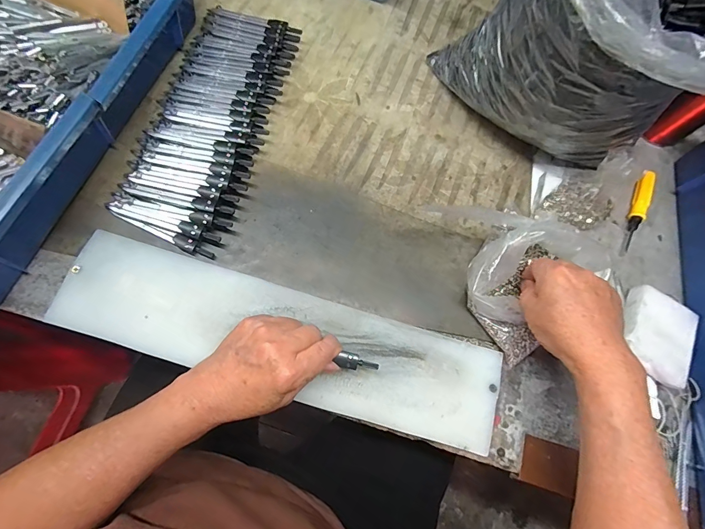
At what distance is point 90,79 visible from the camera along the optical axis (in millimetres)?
318

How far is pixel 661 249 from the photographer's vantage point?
17.53 inches

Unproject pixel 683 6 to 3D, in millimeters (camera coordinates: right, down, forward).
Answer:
(260, -204, 315)

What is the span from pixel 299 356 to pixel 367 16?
43.9 cm

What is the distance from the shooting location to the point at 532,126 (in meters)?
0.394

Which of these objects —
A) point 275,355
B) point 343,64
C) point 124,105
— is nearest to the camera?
point 275,355

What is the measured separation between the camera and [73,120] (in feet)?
0.975

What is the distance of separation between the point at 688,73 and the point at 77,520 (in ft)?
1.699

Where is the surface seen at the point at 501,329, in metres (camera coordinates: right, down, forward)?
(0.141, 0.062, 0.372)

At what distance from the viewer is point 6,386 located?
590 mm

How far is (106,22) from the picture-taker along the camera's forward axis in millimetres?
347

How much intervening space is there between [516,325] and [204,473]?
317mm

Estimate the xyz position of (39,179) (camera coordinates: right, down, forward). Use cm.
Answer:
(-25.0, -6.8, 28.5)

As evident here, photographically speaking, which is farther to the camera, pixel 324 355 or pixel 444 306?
pixel 444 306

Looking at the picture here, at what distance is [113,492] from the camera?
0.829 ft

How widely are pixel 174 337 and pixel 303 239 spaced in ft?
0.495

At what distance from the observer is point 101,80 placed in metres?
0.314

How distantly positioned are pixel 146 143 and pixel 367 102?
24.9 cm

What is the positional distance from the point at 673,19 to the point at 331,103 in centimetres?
30.5

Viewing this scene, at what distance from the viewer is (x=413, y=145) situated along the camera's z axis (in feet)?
1.436

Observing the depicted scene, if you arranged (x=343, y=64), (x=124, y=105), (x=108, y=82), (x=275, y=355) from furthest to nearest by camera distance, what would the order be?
(x=343, y=64), (x=124, y=105), (x=108, y=82), (x=275, y=355)

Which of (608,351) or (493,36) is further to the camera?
(493,36)

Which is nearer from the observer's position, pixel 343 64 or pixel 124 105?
pixel 124 105
